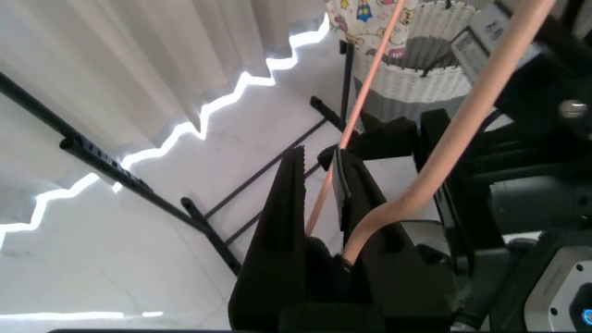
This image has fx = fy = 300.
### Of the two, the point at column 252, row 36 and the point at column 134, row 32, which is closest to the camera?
point at column 134, row 32

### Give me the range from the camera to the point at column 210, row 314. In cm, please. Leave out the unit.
107.1

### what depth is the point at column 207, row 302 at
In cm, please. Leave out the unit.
108.8

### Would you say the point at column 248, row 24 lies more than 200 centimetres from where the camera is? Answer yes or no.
No.

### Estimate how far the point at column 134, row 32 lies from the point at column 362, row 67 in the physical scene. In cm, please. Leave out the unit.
77.2

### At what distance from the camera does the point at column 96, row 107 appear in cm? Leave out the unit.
109.3

